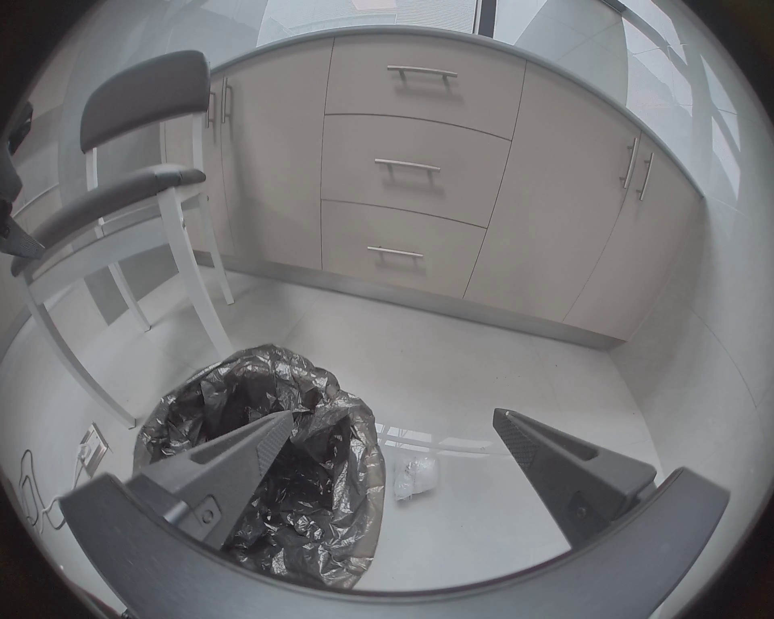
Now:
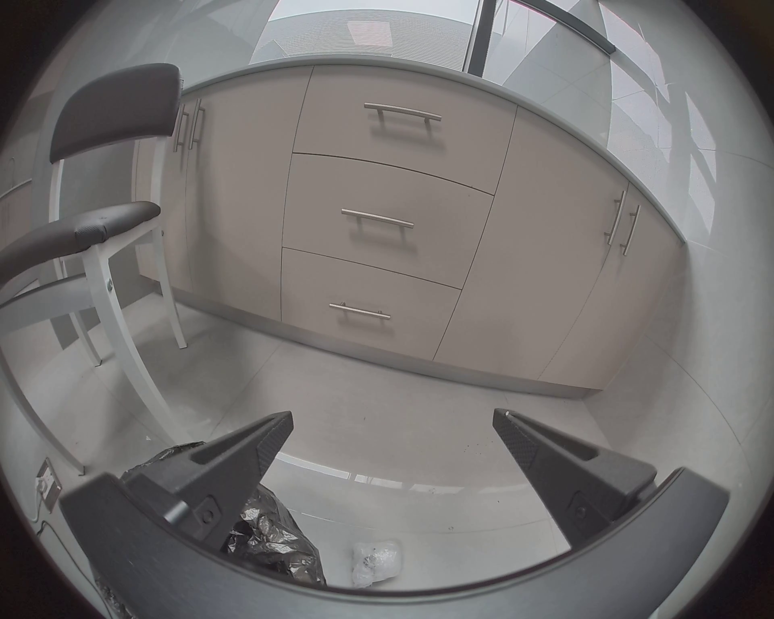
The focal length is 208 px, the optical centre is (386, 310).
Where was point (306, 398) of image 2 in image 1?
[348, 335]
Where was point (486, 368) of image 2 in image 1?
[513, 307]
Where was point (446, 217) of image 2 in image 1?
[469, 162]
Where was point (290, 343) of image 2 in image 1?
[329, 292]
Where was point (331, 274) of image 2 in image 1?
[367, 220]
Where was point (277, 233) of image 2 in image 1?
[315, 187]
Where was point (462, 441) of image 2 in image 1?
[491, 373]
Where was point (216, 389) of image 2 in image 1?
[265, 333]
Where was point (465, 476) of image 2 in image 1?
[495, 404]
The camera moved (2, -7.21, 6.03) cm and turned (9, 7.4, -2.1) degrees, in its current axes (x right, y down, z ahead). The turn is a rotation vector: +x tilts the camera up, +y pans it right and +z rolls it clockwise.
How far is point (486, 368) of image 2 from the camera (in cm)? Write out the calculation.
Same point in image 1: (513, 307)
Lens distortion: too large to triangulate
Estimated depth: about 58.0 cm
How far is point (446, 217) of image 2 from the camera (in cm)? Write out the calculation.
Same point in image 1: (469, 162)
Lens distortion: too large to triangulate
Estimated depth: about 41.1 cm
